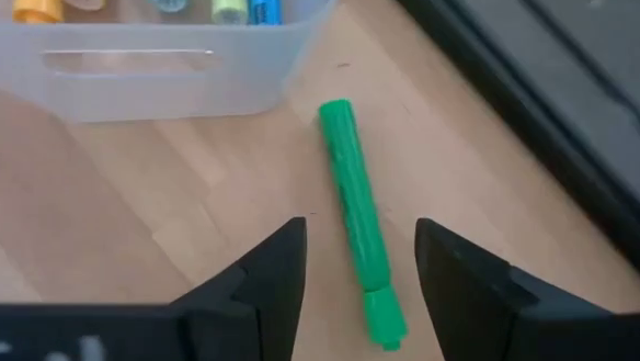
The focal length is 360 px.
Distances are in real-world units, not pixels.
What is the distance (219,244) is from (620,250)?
0.23 meters

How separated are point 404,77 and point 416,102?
17 millimetres

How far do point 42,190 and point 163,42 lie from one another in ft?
0.33

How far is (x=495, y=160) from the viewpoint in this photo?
0.21 meters

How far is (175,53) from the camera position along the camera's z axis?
186mm

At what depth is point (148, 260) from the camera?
0.16 meters

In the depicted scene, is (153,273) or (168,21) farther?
(168,21)

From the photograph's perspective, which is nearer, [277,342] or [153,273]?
[277,342]

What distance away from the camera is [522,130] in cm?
21.2

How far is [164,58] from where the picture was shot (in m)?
0.18

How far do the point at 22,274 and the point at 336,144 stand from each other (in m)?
0.15

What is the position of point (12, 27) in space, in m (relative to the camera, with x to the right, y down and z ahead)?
(-0.085, -0.042, 0.100)

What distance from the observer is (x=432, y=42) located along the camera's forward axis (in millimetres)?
220

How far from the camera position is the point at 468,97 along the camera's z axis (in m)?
0.22

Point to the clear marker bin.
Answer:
(141, 52)

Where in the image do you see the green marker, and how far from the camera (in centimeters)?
(358,215), 17.1 centimeters

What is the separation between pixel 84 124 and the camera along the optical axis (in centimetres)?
17.2

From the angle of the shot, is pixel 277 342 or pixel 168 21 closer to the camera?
pixel 277 342

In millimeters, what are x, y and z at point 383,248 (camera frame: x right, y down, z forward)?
(30, 33, 172)
